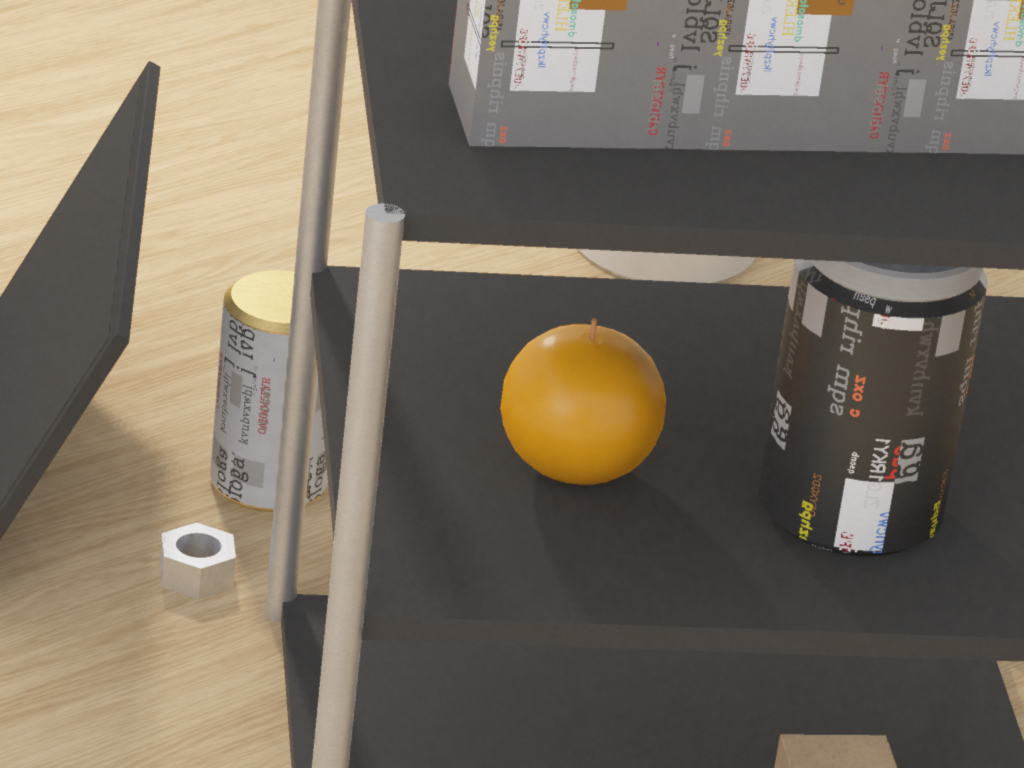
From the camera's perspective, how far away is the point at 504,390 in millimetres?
1829

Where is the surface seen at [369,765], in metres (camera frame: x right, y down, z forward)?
(-0.072, 0.192, 1.977)

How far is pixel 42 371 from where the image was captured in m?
2.101

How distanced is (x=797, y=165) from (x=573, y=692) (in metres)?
0.440

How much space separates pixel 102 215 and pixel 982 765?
563 mm

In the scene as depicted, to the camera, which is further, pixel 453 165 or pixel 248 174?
pixel 248 174

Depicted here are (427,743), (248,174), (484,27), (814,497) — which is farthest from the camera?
(248,174)

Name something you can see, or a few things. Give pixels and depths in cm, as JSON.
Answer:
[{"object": "nut", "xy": [197, 561], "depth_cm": 210.5}]

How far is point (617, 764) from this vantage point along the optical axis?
200.0 centimetres

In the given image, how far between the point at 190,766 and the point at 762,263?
666 millimetres

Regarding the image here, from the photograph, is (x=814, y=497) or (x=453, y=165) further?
(x=814, y=497)

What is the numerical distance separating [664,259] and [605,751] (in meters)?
0.514

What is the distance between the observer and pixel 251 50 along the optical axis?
8.809 ft

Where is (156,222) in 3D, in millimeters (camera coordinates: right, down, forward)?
(-223, -101, 2463)

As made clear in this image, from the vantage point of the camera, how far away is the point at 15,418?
2.108 meters

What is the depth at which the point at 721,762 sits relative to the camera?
201.0cm

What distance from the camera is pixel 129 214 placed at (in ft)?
6.857

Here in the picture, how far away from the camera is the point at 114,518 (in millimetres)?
2169
